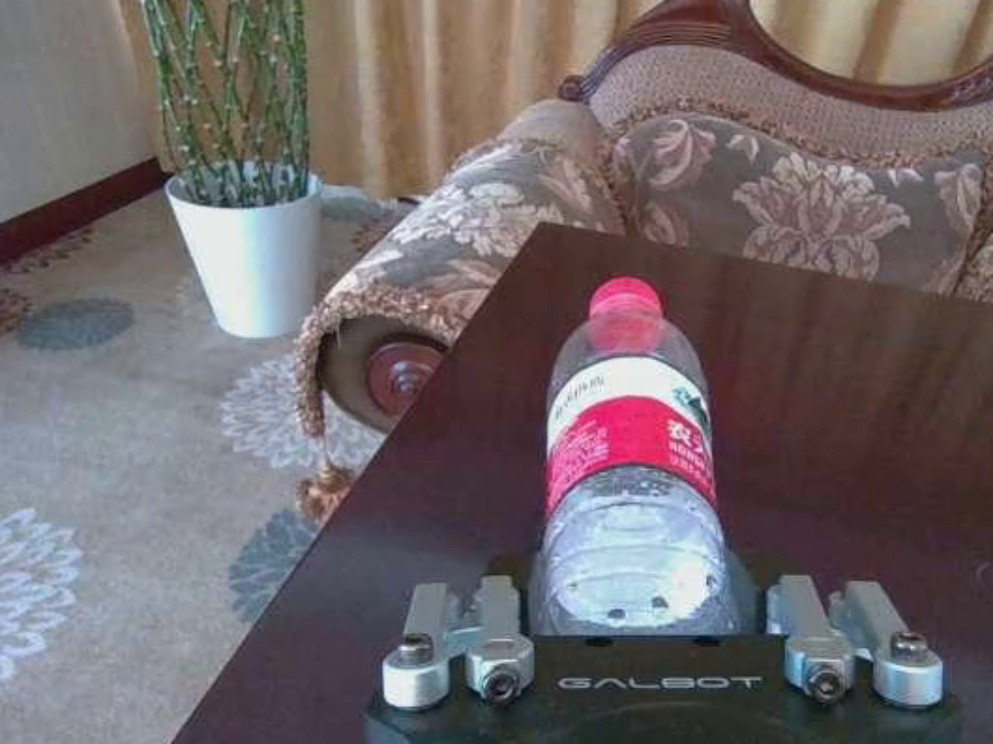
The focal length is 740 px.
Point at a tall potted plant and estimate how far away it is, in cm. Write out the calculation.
Pixel: (223, 12)
Edges: (165, 143), (308, 129)
Span in the image = √((308 − 165)² + (143 − 129)²) = 144 px
Real span ≈ 30.4 cm
Distance = focal length × real span / span in the image = 740 × 30.4 / 144 = 156.2 cm
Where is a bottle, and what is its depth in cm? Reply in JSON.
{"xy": [606, 508], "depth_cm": 20.1}
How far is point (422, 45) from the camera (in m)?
2.046
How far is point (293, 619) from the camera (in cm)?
23.6
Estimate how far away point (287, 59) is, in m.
1.558
